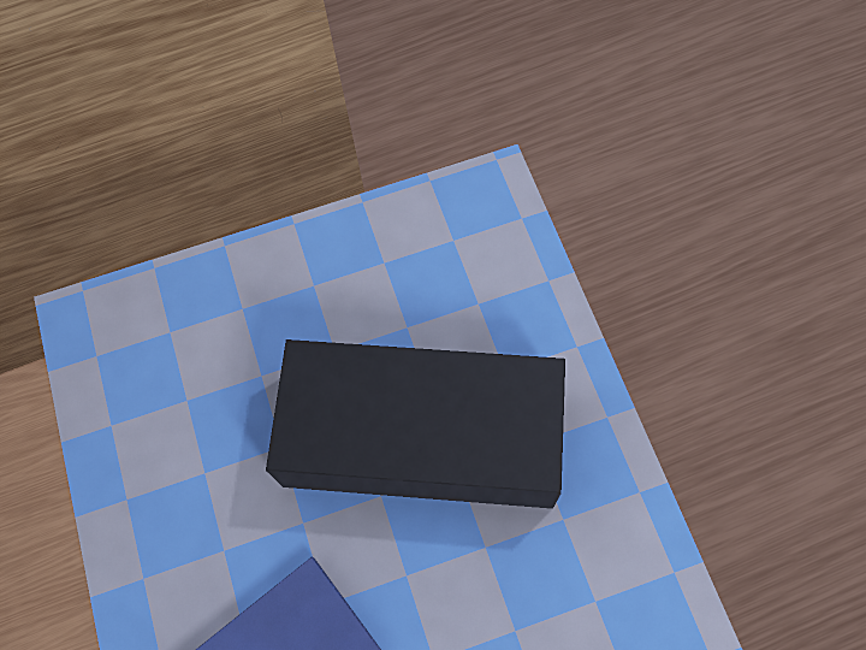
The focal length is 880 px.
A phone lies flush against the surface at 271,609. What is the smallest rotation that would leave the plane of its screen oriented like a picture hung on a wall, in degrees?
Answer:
90
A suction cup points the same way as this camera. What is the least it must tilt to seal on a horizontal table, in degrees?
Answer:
21
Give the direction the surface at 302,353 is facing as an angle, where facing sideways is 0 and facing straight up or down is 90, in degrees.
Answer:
90
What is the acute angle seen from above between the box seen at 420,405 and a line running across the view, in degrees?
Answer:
5
